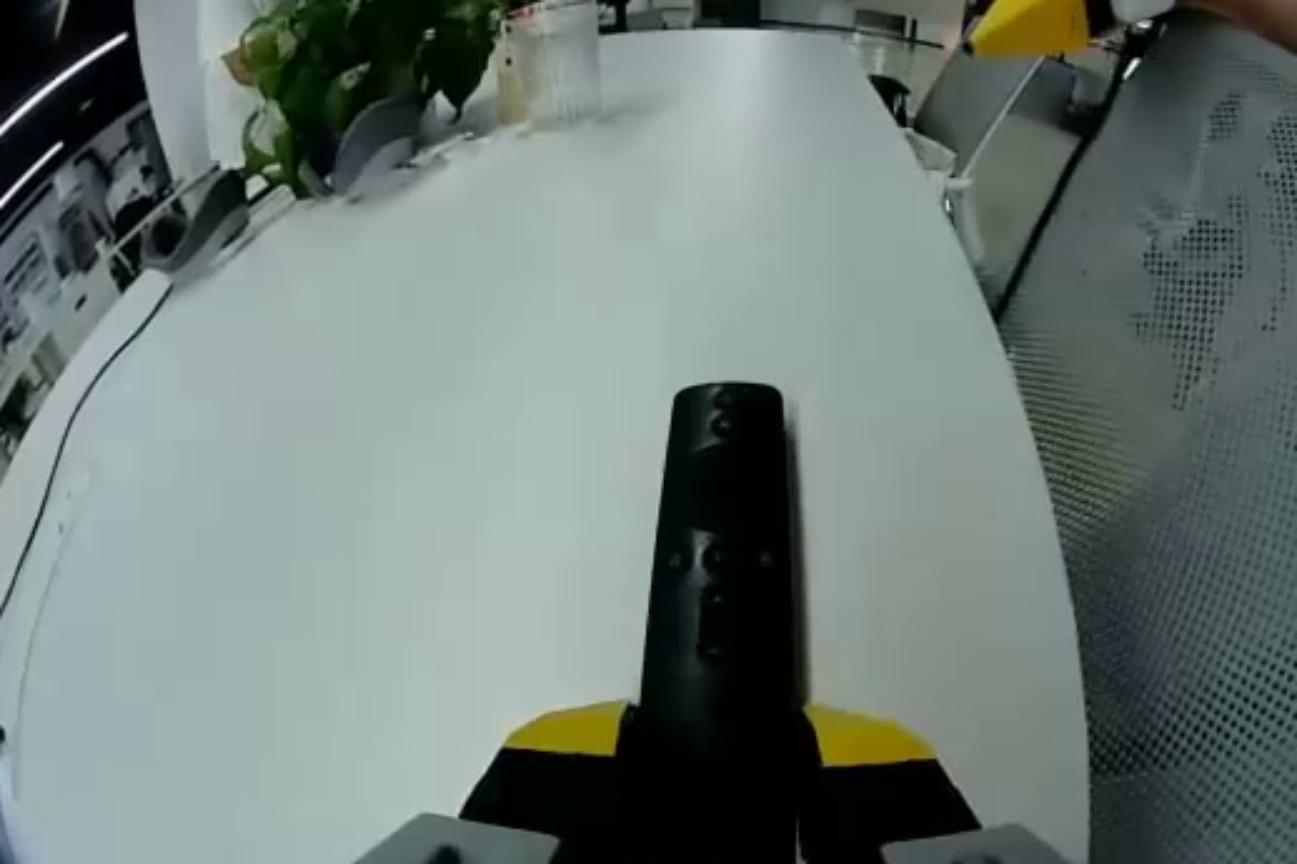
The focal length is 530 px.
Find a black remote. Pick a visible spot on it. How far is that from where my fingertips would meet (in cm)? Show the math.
Where the fingertips would meet: pixel (715, 653), depth ≈ 12.4 cm
Black remote: pixel (709, 740), depth ≈ 10.0 cm
Forward = object depth - fingertip depth = 10.0 - 12.4 = -2.4 cm
Right of the fingertips ≈ -0.1 cm
Down from the fingertips ≈ 1.1 cm
Straight-line distance = √(forward² + right² + down²) = √((-2.4)² + (-0.1)² + 1.1²) = 2.6 cm
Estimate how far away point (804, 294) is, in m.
0.240
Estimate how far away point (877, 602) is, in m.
0.145
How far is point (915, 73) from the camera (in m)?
3.934
